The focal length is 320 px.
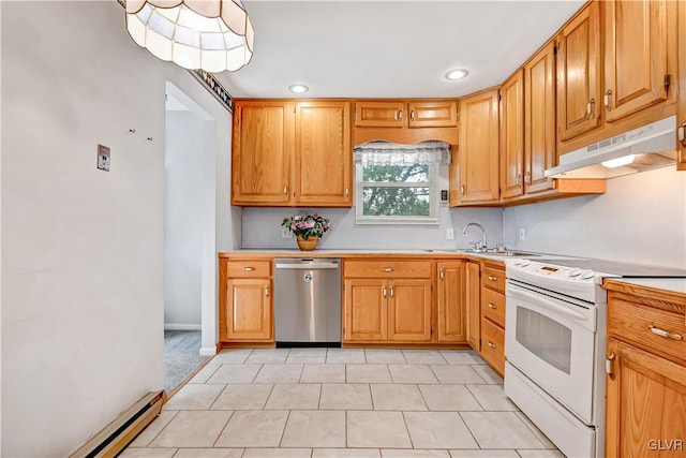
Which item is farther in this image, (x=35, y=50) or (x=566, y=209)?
(x=566, y=209)

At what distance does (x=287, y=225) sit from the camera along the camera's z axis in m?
3.20

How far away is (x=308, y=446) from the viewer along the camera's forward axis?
1.62 metres

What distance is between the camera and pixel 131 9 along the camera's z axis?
1104mm

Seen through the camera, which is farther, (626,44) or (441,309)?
(441,309)

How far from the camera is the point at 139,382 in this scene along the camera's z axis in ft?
5.84

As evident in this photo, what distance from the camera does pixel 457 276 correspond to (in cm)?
294

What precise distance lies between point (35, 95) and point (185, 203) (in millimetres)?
2490

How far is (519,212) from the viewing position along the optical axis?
3.18 metres

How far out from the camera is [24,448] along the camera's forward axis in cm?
113

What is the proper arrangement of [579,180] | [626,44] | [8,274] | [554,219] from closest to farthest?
[8,274], [626,44], [579,180], [554,219]

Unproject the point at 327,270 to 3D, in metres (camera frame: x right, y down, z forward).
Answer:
(-0.14, 0.38, 2.94)

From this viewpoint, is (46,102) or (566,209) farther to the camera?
(566,209)

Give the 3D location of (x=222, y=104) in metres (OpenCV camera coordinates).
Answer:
(-1.10, -1.14, 2.94)

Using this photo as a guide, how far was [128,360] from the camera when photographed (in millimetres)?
1683

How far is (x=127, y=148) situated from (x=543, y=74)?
8.84 ft

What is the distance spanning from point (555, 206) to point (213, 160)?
9.64ft

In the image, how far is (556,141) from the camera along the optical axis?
2143mm

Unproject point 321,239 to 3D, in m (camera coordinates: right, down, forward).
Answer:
(-0.24, 0.12, 3.51)

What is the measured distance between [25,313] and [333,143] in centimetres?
257

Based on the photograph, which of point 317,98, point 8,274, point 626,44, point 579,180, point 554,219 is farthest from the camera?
point 317,98

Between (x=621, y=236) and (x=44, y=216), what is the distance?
2964 mm

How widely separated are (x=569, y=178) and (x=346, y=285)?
6.18 feet
